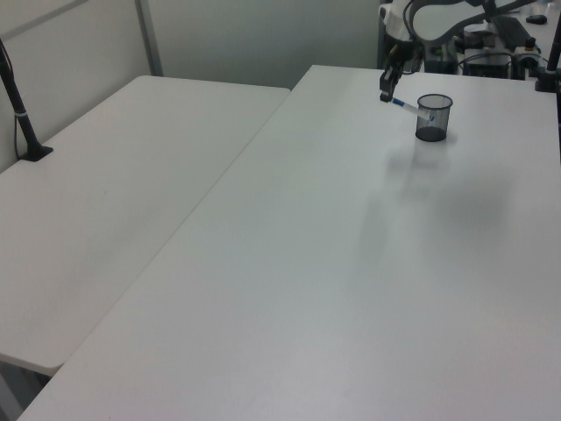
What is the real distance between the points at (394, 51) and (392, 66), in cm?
3.8
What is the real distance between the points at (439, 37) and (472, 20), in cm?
6.7
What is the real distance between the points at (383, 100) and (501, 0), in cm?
41.8
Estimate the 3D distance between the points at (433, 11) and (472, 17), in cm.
7.1
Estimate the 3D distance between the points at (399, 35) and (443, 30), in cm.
16.5
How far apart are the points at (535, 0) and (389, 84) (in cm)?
37.5
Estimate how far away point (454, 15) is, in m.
0.99
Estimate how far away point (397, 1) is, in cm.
112.6
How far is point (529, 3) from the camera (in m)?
0.92
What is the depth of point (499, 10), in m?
0.95
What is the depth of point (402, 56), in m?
1.20
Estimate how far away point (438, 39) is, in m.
1.03
